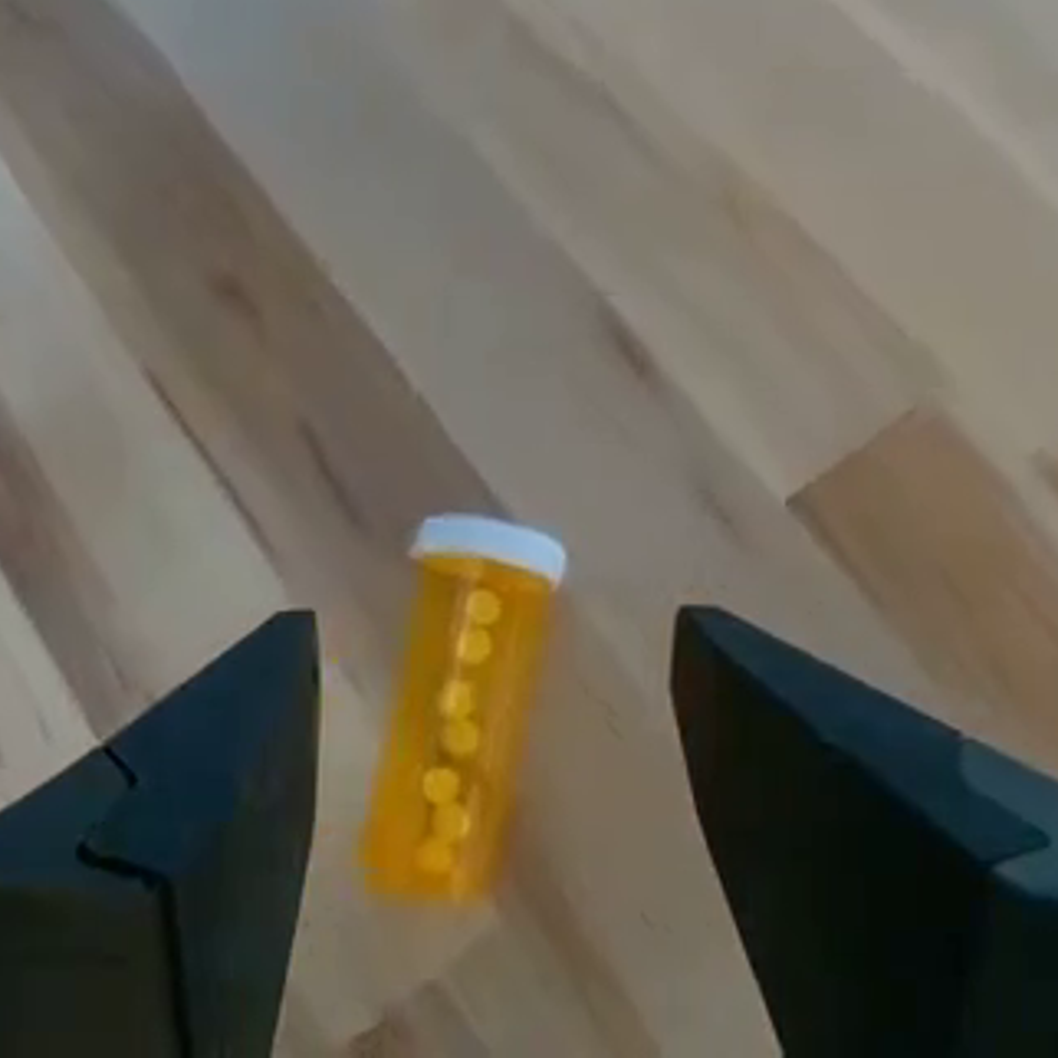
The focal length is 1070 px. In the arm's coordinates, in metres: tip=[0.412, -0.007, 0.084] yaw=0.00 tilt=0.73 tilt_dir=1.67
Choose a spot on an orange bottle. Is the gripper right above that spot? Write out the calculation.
Orange bottle: pixel (461, 708)
Spot straight below the gripper: (514, 743)
Gap right in the image ≈ -0.009 m
Gap up in the image ≈ 0.005 m
Image right, in the arm's axes = (cos(yaw), sin(yaw)) = (cos(0.00), sin(0.00)) = (1.000, 0.000)
Image up, in the arm's axes = (-sin(yaw), cos(yaw)) = (0.000, 1.000)
Move = gap right * image right + gap up * image up = -0.009 * (1.000, 0.000) + 0.005 * (0.000, 1.000) = (-0.009, 0.005) m
Target = tip + move = (0.412, -0.007) + (-0.009, 0.005) = (0.403, -0.002) m
Length of the move = sqrt((-0.009)^2 + 0.005^2) = 0.010 m
Lined up (within 0.02 m)? 0.010 < 0.02, so yes
